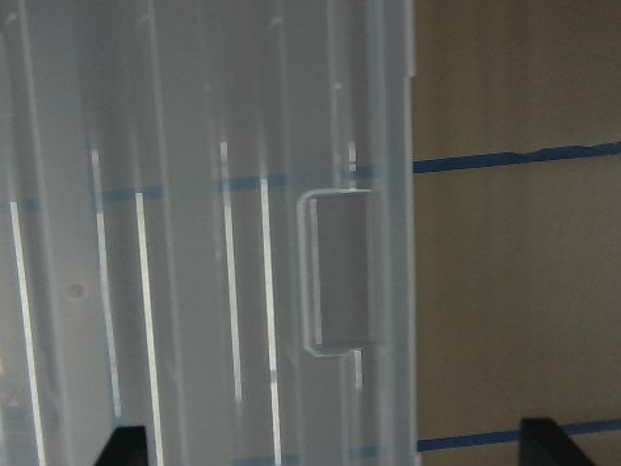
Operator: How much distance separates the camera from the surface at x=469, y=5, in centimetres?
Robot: 47.4
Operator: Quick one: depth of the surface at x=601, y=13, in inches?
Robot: 19.0
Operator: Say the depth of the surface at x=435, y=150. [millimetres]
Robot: 492
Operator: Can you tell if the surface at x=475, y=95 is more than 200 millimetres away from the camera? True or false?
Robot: true
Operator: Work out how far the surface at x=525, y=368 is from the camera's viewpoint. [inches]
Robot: 20.9
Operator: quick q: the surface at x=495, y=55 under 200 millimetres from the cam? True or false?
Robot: false
